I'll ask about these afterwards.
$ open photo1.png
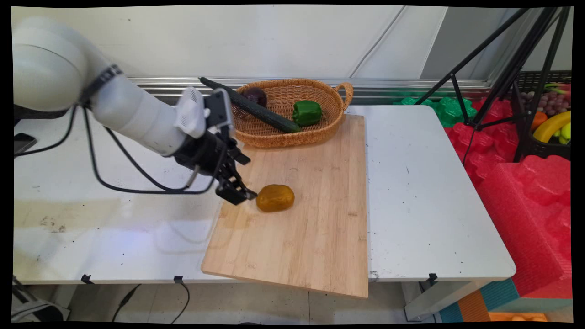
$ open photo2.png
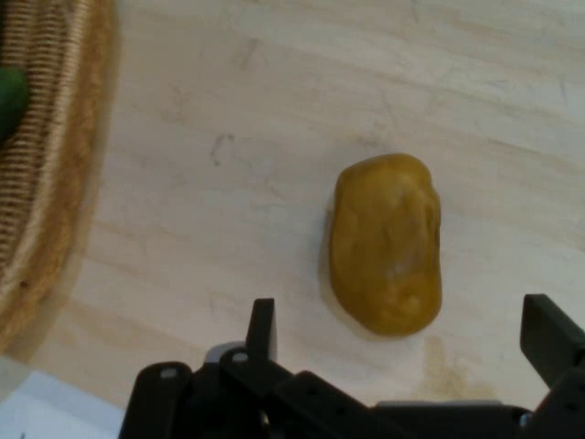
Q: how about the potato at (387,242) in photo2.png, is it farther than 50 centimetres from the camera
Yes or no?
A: No
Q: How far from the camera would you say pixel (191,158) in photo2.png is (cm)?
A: 34.9 centimetres
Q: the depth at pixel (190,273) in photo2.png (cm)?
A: 32.9 centimetres
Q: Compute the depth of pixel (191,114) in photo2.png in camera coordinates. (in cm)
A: 35.7 centimetres
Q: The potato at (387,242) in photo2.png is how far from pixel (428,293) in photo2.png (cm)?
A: 3.1 centimetres
